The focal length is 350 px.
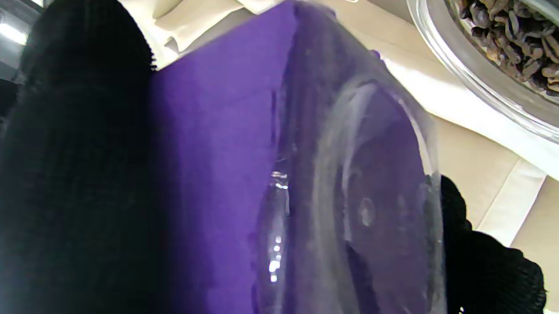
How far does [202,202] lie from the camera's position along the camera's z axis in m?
0.06

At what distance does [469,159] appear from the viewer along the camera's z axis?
0.41m

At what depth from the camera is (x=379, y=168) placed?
7.9cm

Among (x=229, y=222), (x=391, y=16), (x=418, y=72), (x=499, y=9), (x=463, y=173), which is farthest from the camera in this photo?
(x=391, y=16)

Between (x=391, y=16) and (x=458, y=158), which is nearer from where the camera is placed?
(x=458, y=158)

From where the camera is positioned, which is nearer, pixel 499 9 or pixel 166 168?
pixel 166 168

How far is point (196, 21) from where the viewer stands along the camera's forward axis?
92.5cm

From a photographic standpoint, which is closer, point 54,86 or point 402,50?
point 54,86

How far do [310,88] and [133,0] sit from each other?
1.08 m

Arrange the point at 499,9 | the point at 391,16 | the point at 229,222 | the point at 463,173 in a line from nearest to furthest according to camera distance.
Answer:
the point at 229,222
the point at 499,9
the point at 463,173
the point at 391,16

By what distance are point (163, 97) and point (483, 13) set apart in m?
0.13

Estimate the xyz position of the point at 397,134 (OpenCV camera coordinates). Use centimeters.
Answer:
(2.8, -0.5, 8.5)

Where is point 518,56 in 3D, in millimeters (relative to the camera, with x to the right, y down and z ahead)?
(93, -39, 136)

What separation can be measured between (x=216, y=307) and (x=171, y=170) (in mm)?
27

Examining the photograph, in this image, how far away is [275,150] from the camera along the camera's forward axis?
0.06 metres

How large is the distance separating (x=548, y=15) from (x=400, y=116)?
50 mm

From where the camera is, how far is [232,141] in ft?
0.21

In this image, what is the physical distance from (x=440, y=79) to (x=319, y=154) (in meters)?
0.46

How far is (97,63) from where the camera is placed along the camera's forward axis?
0.07 m

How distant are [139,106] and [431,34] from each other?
0.461 feet

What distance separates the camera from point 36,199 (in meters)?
0.06

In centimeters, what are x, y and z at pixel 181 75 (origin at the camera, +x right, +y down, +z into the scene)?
(-2.0, -1.6, 7.2)

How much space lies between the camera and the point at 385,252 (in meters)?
0.08
